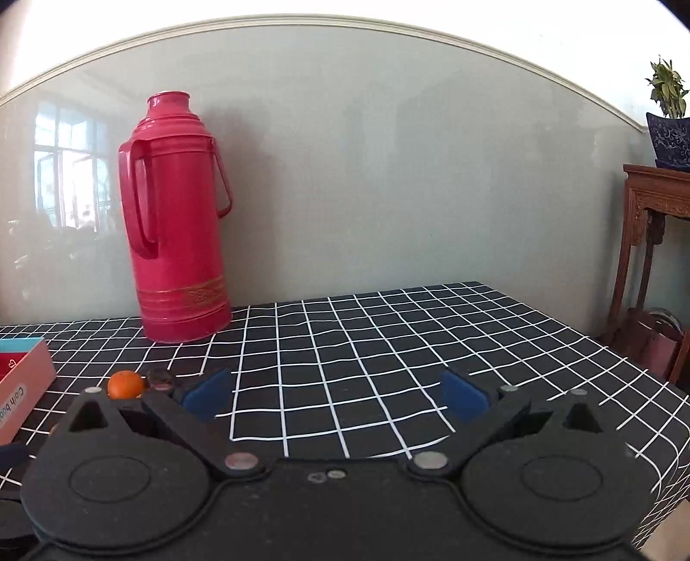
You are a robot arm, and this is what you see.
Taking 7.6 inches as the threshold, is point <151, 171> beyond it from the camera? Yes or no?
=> yes
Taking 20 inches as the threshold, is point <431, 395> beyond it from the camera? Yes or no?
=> no
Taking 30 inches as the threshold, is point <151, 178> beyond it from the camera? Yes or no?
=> no
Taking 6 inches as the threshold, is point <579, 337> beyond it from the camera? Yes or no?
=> yes
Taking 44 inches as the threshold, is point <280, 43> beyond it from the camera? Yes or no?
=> no
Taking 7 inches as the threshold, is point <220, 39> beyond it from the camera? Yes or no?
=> yes
